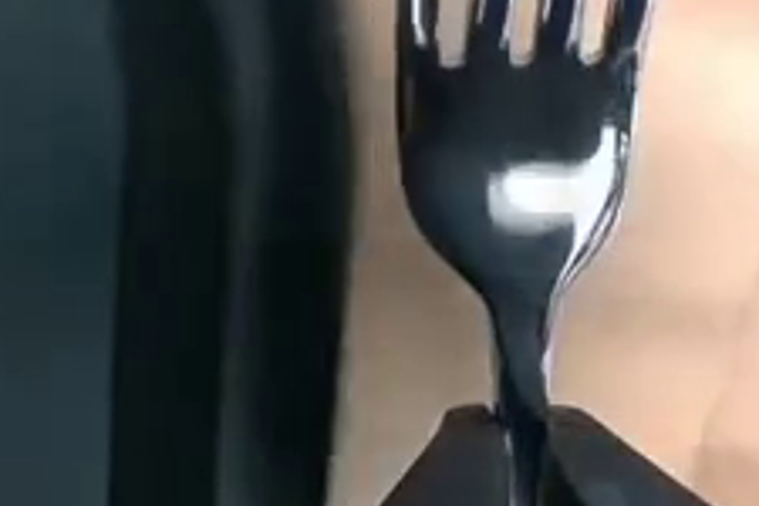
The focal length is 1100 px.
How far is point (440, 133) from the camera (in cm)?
9.9
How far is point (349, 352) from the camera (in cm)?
11.0
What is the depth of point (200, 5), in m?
0.098
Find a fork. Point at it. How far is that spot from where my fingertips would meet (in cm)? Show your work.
Where the fingertips would meet: at (526, 448), depth ≈ 10.9 cm
Fork: at (514, 129), depth ≈ 10.0 cm
Ahead = object depth − fingertip depth = 10.0 − 10.9 = -0.9 cm
Right of the fingertips ≈ -0.2 cm
Down from the fingertips ≈ -3.0 cm
Distance = √(ahead² + right² + down²) = √((-0.9)² + (-0.2)² + (-3.0)²) = 3.1 cm
